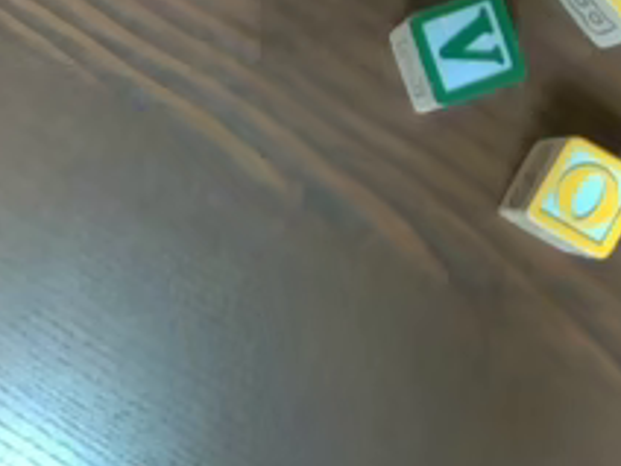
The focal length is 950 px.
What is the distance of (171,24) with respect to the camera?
0.324m

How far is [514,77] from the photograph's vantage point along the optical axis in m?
0.308

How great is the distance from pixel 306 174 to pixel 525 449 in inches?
4.85

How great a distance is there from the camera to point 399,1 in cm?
33.3

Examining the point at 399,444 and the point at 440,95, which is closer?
the point at 440,95

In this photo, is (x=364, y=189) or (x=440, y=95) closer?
(x=440, y=95)

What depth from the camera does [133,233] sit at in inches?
12.86

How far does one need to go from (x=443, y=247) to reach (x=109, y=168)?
119 mm

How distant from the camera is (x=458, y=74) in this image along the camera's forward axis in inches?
12.04

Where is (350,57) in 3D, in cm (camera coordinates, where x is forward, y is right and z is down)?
(33.2, 1.3, -6.1)

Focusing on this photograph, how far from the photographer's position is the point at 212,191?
329 mm

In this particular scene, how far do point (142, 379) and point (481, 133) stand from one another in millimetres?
145

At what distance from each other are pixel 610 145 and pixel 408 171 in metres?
0.070

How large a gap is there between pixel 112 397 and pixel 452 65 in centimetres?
15.9

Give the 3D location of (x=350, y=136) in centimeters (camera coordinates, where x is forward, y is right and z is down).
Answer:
(33.3, 1.2, -3.3)

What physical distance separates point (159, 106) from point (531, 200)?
126 millimetres

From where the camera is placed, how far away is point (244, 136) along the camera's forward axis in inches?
12.96

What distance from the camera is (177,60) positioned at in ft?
1.067

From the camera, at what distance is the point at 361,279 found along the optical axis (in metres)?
0.337

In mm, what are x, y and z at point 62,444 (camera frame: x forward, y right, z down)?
(328, -87, 74)

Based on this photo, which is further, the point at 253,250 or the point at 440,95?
the point at 253,250
